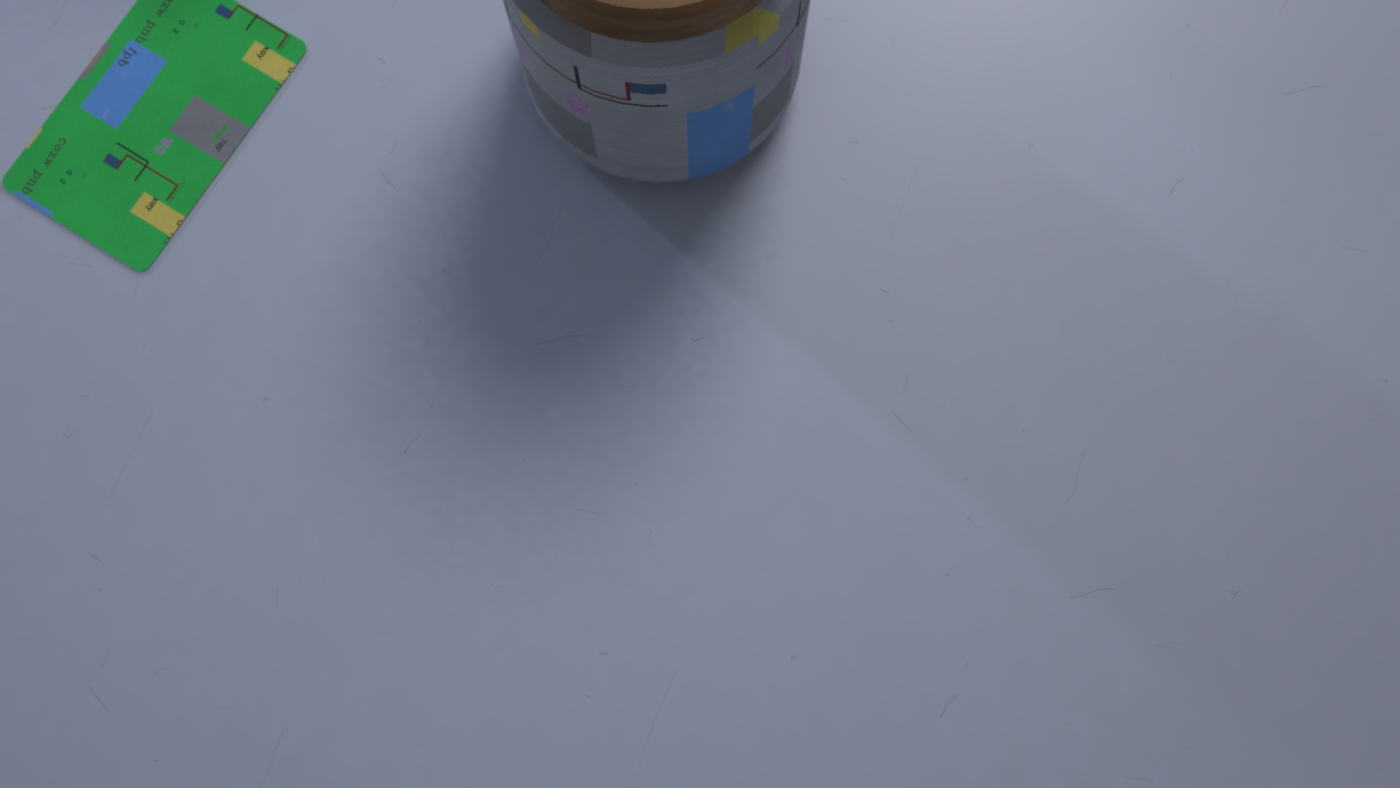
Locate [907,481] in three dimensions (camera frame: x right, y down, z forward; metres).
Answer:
(0.059, 0.025, 0.413)

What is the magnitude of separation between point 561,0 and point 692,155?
0.082m

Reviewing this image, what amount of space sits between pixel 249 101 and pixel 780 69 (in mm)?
166

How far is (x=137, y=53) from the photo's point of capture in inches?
17.33

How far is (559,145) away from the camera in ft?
1.426

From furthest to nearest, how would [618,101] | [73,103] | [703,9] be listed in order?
[73,103] → [618,101] → [703,9]

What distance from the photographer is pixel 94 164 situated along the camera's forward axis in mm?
433

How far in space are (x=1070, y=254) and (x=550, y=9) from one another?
0.570 feet

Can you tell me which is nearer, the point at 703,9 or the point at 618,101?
the point at 703,9

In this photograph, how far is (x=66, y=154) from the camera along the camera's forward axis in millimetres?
433

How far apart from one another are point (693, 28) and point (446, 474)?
0.492 feet

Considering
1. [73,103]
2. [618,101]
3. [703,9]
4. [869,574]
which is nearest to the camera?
[703,9]

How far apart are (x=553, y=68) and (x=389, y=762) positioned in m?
0.193

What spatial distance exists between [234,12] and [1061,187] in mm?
258

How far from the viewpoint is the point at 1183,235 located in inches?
16.87

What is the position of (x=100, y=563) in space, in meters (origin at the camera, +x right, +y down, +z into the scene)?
(-0.170, 0.048, 0.408)

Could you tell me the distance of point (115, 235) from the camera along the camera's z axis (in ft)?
1.404

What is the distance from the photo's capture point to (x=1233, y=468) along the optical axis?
0.414 m

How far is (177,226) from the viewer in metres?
0.429

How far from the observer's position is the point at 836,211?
430 millimetres

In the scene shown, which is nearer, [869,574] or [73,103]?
[869,574]

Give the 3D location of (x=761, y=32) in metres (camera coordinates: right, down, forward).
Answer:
(0.015, -0.088, 0.352)

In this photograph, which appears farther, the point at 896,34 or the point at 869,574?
the point at 896,34
